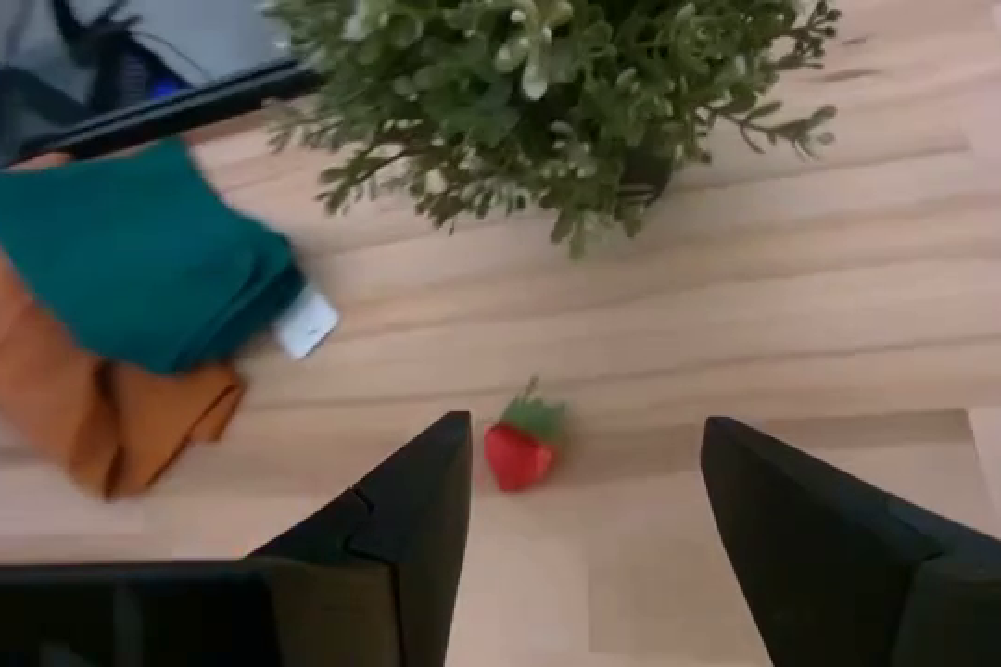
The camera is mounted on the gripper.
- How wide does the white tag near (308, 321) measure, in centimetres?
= 3.9
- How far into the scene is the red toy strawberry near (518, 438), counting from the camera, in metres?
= 0.262
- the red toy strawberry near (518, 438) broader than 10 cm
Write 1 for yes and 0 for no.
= 0
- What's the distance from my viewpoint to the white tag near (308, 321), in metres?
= 0.356
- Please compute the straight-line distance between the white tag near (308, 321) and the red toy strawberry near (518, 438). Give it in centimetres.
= 16.5
